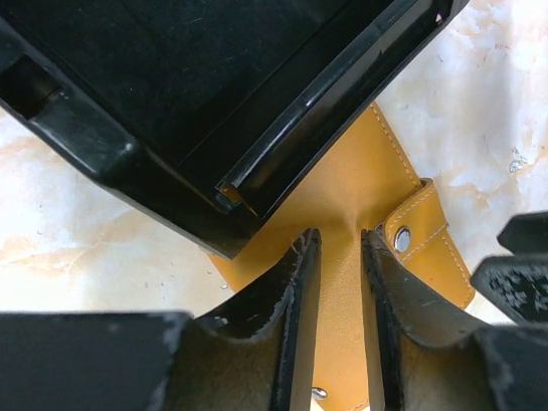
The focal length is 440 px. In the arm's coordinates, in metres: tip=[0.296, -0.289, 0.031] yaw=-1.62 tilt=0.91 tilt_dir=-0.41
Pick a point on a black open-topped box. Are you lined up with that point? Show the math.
Black open-topped box: at (155, 44)
Spot straight below the gripper: (331, 238)
Gap right in the image: about -0.056 m
Gap up in the image: about 0.064 m
Image right, in the arm's axes = (cos(yaw), sin(yaw)) = (cos(-1.62), sin(-1.62)) = (-0.049, -0.999)
Image up, in the arm's axes = (-sin(yaw), cos(yaw)) = (0.999, -0.049)
Move = gap right * image right + gap up * image up = -0.056 * (-0.049, -0.999) + 0.064 * (0.999, -0.049) = (0.067, 0.053) m
New position = tip + move = (0.296, -0.289) + (0.067, 0.053) = (0.363, -0.236) m
Length of the move = sqrt(0.067^2 + 0.053^2) = 0.085 m
Lined up (within 0.02 m)? 0.085 >= 0.02, so no
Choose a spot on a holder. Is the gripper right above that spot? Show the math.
Holder: at (356, 175)
Spot straight below the gripper: (331, 238)
Gap right in the image: about 0.010 m
Gap up in the image: about 0.023 m
Image right, in the arm's axes = (cos(yaw), sin(yaw)) = (cos(-1.62), sin(-1.62)) = (-0.049, -0.999)
Image up, in the arm's axes = (-sin(yaw), cos(yaw)) = (0.999, -0.049)
Move = gap right * image right + gap up * image up = 0.010 * (-0.049, -0.999) + 0.023 * (0.999, -0.049) = (0.022, -0.011) m
New position = tip + move = (0.296, -0.289) + (0.022, -0.011) = (0.318, -0.300) m
Length of the move = sqrt(0.022^2 + (-0.011)^2) = 0.025 m
Lined up (within 0.02 m)? 0.025 >= 0.02, so no
